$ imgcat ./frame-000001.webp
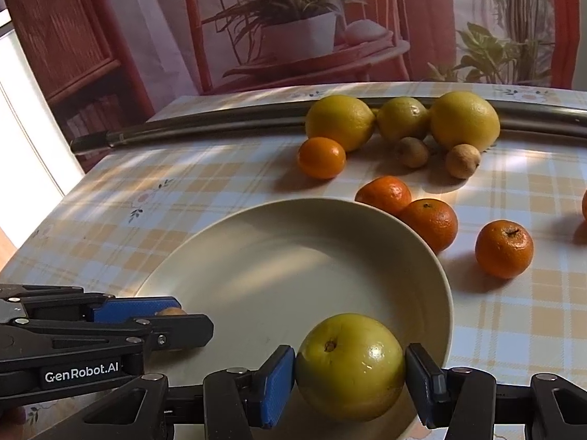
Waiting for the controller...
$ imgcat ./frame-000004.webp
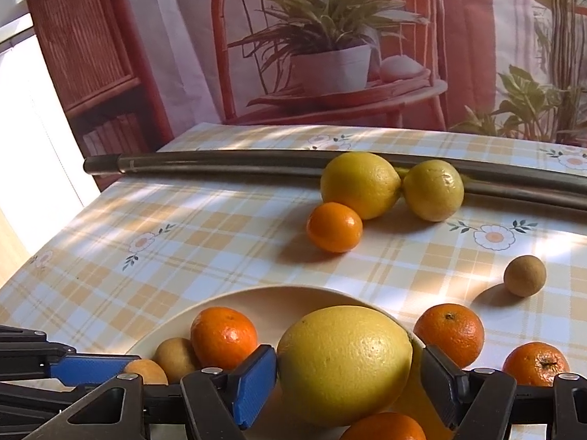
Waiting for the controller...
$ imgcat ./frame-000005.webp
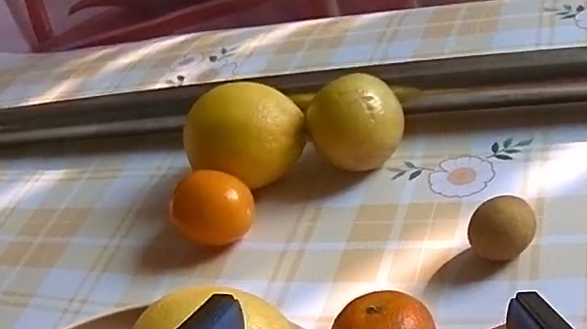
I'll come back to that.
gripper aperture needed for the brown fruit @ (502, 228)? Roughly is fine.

3 centimetres

